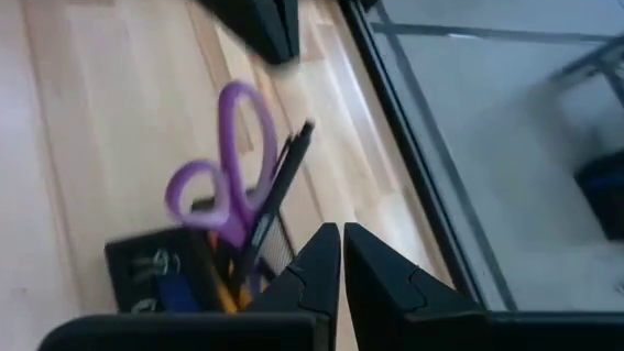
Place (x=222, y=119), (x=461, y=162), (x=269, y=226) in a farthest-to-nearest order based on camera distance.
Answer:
(x=461, y=162) → (x=269, y=226) → (x=222, y=119)

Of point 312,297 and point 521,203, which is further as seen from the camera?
point 521,203

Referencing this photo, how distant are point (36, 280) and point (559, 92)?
309.3 centimetres

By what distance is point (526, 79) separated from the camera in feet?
7.943

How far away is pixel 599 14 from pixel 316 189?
405.3 cm

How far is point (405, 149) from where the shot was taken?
436 mm

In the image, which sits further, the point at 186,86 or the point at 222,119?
the point at 186,86

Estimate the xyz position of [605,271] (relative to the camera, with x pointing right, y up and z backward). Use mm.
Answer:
(1777, -579, -2114)

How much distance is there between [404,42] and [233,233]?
201.7 cm

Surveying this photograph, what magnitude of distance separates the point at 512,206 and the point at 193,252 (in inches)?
80.64

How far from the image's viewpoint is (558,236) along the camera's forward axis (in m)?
2.037

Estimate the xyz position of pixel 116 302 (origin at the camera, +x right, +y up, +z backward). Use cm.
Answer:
(-14.3, -9.2, -25.9)

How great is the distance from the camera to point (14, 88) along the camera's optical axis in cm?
28.3

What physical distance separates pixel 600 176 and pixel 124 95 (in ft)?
8.785

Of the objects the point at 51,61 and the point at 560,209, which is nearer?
the point at 51,61

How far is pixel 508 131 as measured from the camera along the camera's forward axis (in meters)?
2.139

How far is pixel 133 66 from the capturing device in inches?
13.06

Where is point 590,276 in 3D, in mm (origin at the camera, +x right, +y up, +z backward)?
(1624, -591, -2040)

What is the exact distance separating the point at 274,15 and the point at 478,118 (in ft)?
7.078

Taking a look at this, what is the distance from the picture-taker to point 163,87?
33.7 centimetres

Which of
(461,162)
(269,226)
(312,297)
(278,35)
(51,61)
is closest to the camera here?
(312,297)

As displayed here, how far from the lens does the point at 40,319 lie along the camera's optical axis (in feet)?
0.784

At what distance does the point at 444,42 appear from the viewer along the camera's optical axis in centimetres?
215.2
